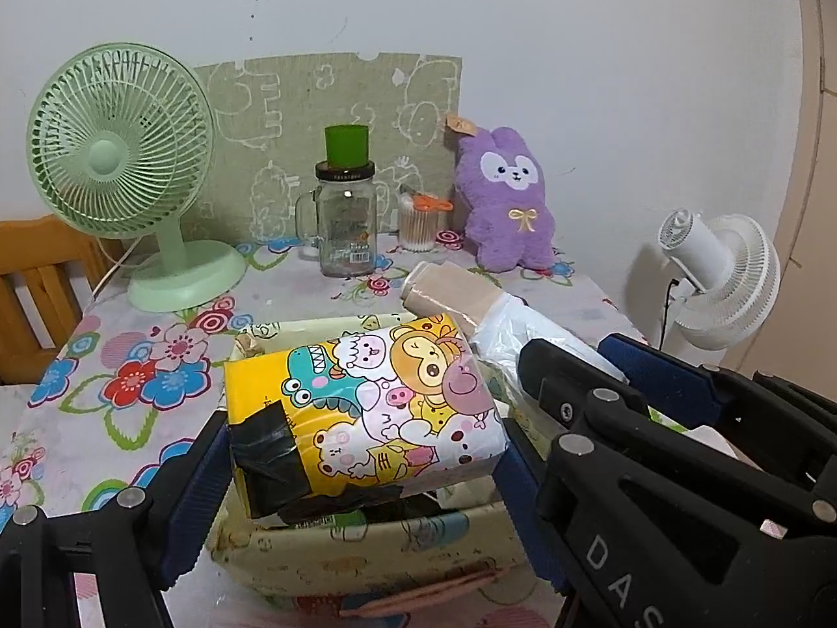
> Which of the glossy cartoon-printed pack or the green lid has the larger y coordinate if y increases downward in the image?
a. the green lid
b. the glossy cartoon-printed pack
b
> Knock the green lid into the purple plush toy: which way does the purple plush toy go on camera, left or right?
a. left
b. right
b
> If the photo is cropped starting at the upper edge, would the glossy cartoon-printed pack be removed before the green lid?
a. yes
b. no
b
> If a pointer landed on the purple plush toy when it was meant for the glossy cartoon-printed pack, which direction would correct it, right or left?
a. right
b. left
b
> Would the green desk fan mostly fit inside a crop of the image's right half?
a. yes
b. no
b
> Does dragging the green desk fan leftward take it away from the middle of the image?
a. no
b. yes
b
